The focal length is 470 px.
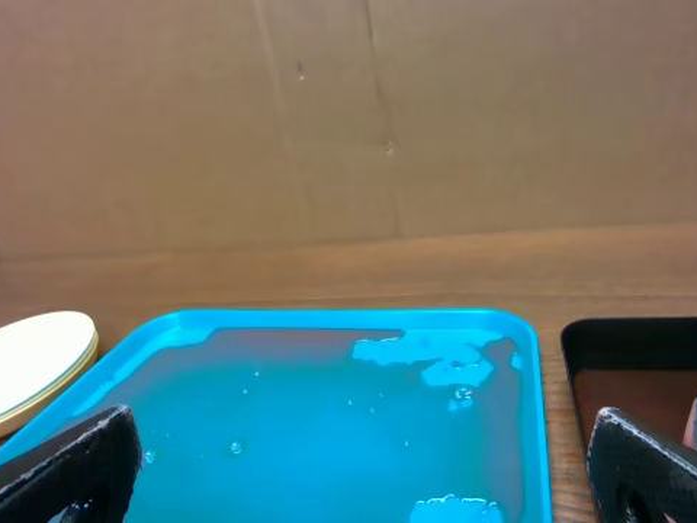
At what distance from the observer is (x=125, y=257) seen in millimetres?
797

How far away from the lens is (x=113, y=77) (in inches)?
27.13

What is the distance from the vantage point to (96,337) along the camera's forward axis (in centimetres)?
50.0

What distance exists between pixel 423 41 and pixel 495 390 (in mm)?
401

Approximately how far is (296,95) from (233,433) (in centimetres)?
43.1

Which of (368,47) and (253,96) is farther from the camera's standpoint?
(253,96)

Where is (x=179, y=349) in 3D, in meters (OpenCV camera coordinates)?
(-0.175, 0.091, 0.494)

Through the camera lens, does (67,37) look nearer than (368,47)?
No

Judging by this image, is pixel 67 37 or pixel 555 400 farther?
pixel 67 37

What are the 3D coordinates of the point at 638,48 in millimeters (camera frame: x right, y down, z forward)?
(303, -223, 479)

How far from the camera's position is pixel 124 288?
0.680 meters

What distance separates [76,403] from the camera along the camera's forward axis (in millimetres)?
438

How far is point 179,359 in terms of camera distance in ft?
1.564

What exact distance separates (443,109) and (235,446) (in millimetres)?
436

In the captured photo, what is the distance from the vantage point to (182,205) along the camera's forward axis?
0.750 metres

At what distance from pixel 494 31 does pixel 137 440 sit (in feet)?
1.798

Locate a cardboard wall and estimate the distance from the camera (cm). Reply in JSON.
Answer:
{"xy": [366, 118], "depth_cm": 60.1}

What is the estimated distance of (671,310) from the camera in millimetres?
395
